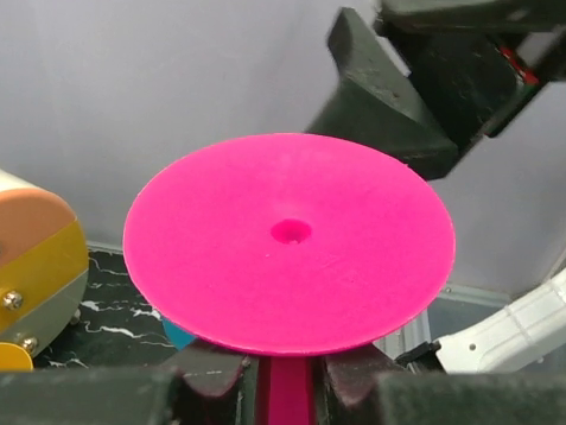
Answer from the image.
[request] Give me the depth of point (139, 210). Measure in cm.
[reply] 11.0 centimeters
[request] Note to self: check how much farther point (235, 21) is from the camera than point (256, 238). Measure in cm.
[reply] 44.5 centimeters
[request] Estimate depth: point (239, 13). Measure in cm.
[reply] 54.4 centimeters
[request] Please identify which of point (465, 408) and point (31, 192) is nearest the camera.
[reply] point (465, 408)
